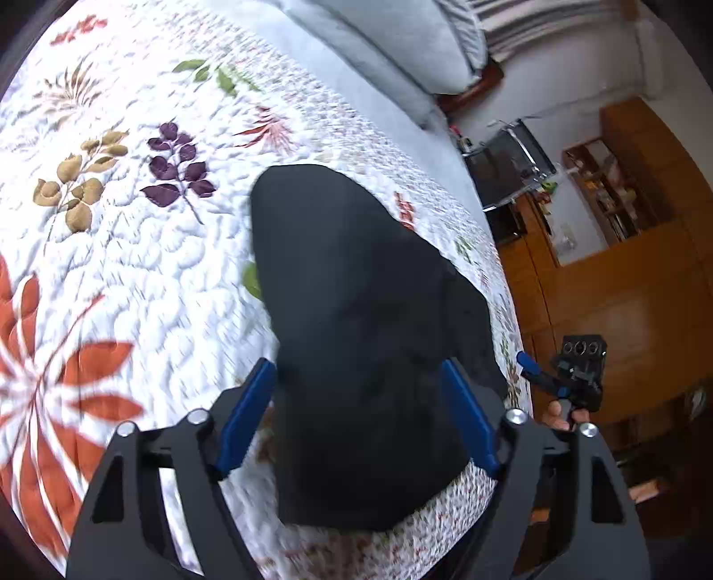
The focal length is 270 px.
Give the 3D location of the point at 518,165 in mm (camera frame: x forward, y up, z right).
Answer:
(1241, 728, 916)

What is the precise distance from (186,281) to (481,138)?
2508mm

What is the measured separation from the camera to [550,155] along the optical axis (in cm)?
208.5

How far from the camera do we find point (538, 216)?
1.791m

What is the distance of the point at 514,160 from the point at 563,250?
1.376 m

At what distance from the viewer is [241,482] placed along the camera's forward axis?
0.368 ft

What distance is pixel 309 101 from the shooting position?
13.04 inches

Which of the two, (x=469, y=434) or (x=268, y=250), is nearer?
(x=469, y=434)

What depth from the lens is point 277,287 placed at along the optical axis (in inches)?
6.41

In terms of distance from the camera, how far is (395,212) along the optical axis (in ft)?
1.341

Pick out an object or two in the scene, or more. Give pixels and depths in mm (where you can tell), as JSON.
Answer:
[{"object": "pillows", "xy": [392, 49]}, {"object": "quilt", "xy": [134, 268], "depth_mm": 108}]

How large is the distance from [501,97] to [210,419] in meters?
2.476

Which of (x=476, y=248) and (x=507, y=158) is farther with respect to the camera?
(x=507, y=158)

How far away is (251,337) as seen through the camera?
0.156 meters

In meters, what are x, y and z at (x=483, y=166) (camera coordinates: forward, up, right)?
(1.475, 0.806, 0.797)

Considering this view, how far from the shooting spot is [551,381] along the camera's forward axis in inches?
13.87

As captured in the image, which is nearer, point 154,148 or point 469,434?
point 469,434

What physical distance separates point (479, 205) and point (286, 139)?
1.002 metres
